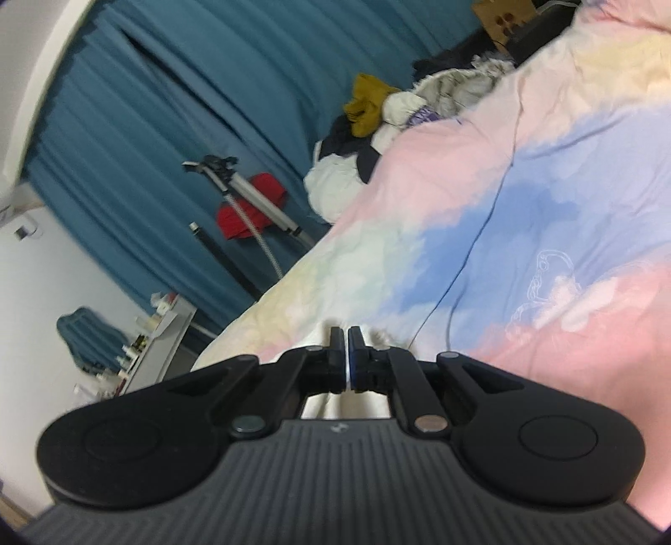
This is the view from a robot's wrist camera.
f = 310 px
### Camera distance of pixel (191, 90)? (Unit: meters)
1.35 m.

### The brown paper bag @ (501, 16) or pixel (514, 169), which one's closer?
Pixel (514, 169).

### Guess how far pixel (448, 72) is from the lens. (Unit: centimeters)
93 cm.

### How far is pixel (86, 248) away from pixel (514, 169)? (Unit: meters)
2.52 m.

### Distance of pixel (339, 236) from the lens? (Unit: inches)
24 in.

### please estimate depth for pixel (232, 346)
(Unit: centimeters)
66 cm.

